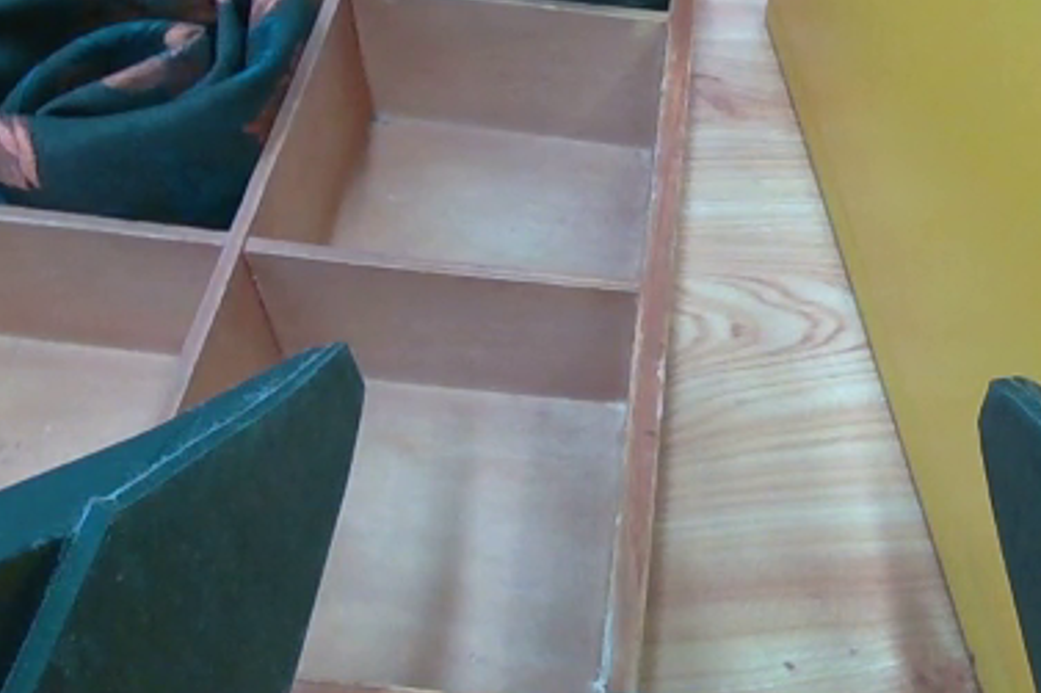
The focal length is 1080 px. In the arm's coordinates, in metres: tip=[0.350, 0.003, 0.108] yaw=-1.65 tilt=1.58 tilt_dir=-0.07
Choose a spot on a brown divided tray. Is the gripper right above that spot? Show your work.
Brown divided tray: pixel (465, 202)
Going straight down, the gripper lands at: (651, 535)
Offset right in the picture ≈ -0.052 m
Offset up in the picture ≈ 0.112 m
Picture right, in the arm's axes = (cos(yaw), sin(yaw)) = (cos(-1.65), sin(-1.65)) = (-0.079, -0.997)
Picture up, in the arm's axes = (-sin(yaw), cos(yaw)) = (0.997, -0.079)
Move = offset right × picture right + offset up × picture up = -0.052 × (-0.079, -0.997) + 0.112 × (0.997, -0.079) = (0.116, 0.043) m
Target = tip + move = (0.350, 0.003) + (0.116, 0.043) = (0.466, 0.046) m
Length of the move = √(0.116² + 0.043²) = 0.124 m
Lined up (within 0.02 m)? 0.124 ≥ 0.02, so no
